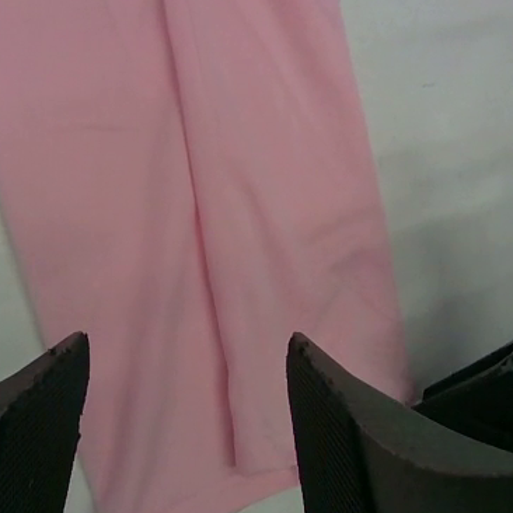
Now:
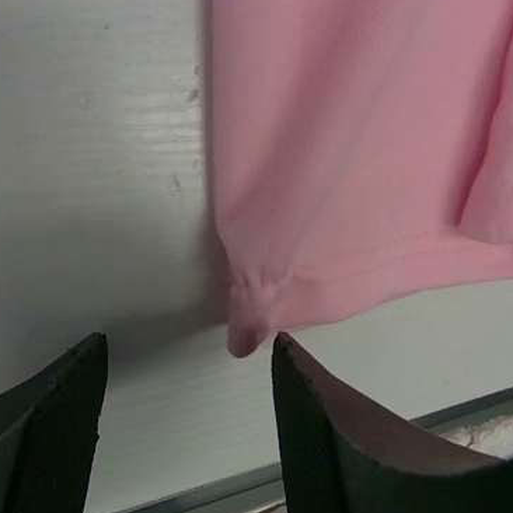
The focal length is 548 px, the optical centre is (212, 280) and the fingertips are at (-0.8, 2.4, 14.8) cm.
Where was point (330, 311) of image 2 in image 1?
out of view
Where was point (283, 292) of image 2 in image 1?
out of view
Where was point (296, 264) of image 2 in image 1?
out of view
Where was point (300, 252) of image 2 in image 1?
[143, 511]
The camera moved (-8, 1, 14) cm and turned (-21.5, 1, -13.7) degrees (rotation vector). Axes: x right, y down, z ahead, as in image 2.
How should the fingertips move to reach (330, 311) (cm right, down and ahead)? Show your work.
In image 1: out of view, so can't triangulate
Depth ≈ 16.3 cm
Right of the camera = (x - centre x) × depth / focal length = (330 - 212) × 16.3 / 548 = 3.5 cm
Down from the camera = (y - centre y) × depth / focal length = (311 - 280) × 16.3 / 548 = 0.9 cm
Offset = (right, down, depth) - fingertips = (3.5, 0.9, 16.3) - (-0.8, 2.4, 14.8) = (4.3, -1.5, 1.5) cm
Between the fingers? no
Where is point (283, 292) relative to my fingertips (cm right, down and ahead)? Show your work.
In image 1: out of view, so can't triangulate
Depth ≈ 15.3 cm
Right of the camera = (x - centre x) × depth / focal length = (283 - 212) × 15.3 / 548 = 2.0 cm
Down from the camera = (y - centre y) × depth / focal length = (292 - 280) × 15.3 / 548 = 0.3 cm
Offset = (right, down, depth) - fingertips = (2.0, 0.3, 15.3) - (-0.8, 2.4, 14.8) = (2.8, -2.1, 0.5) cm
Between the fingers? no
